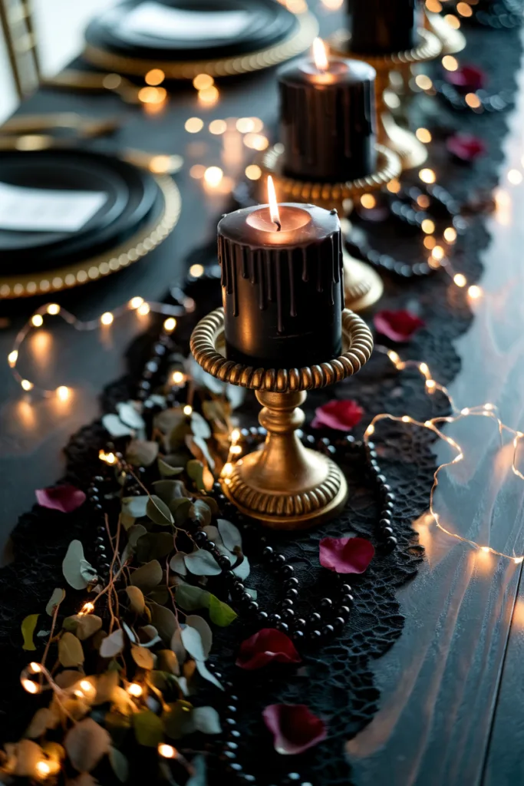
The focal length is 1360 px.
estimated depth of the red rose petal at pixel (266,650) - 75.4 cm
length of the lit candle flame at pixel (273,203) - 3.2 cm
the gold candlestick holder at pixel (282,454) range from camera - 85.6 cm
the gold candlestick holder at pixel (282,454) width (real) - 11.8 cm
